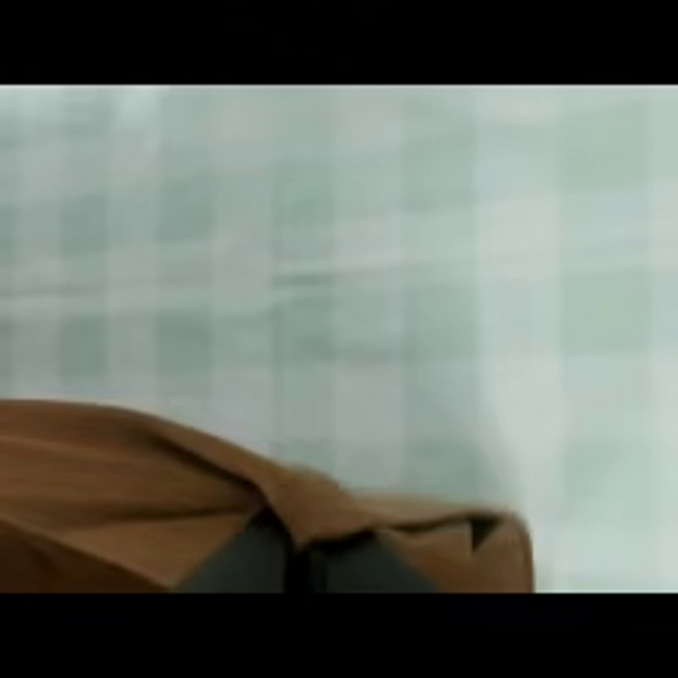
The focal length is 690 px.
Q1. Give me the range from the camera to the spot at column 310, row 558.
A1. 17.9 cm

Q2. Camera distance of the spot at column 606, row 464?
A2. 34.0 cm

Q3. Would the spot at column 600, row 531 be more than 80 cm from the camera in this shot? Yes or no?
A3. No

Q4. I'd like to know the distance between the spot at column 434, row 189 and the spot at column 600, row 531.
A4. 19.7 cm

